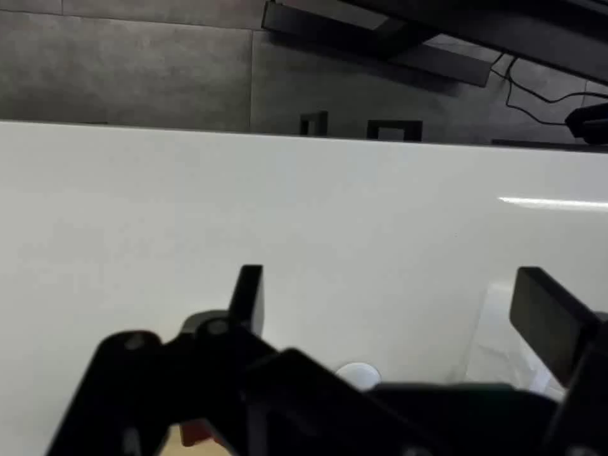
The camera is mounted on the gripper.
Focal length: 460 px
A string stretched from the spot at pixel [470, 308] to the spot at pixel [171, 193] would measure 30.1 cm.
A string stretched from the spot at pixel [208, 108] to the spot at pixel [27, 45] would measure 52.3 cm.
A string stretched from the spot at pixel [418, 45] to the spot at pixel [232, 230] would measure 103.3 cm.
The spot at pixel [208, 108] appears at a camera distance of 138.4 cm.
